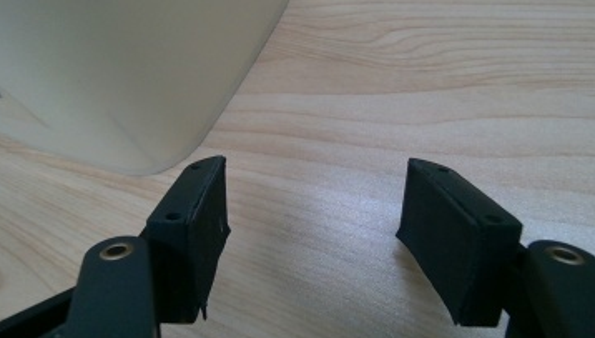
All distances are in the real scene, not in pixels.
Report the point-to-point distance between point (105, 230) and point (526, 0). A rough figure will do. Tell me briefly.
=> About 20 cm, straight-line.
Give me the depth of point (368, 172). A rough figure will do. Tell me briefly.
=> Around 13 cm.
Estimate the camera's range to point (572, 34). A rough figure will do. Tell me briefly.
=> Around 15 cm.
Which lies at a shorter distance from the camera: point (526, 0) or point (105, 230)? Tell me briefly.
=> Point (105, 230) is in front.
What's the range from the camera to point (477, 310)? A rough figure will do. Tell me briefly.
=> Somewhere near 7 cm.
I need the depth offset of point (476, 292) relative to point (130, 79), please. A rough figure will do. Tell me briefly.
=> Estimated -4 cm.
